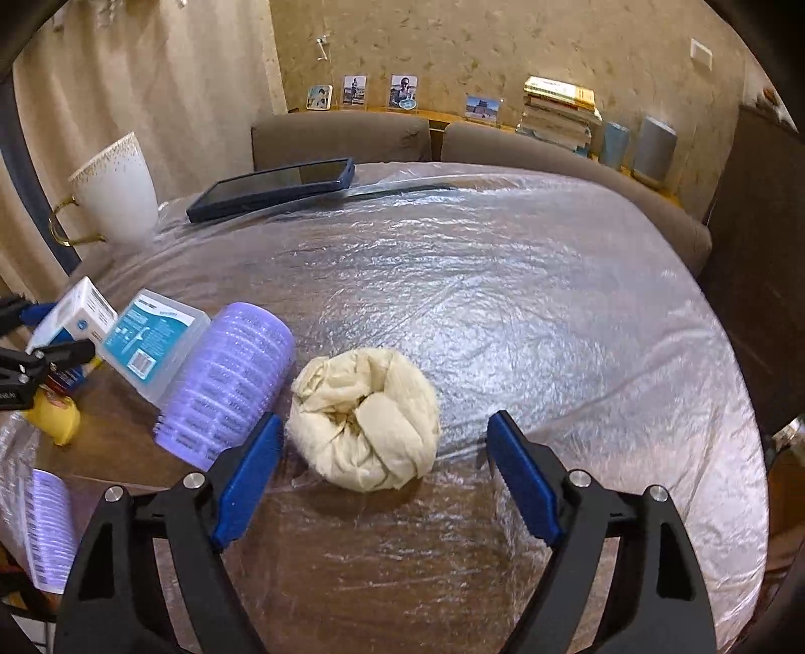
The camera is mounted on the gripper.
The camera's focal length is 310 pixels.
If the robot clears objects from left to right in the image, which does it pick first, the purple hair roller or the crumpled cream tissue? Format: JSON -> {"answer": "the purple hair roller"}
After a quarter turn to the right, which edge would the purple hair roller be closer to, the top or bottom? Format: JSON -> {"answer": "top"}
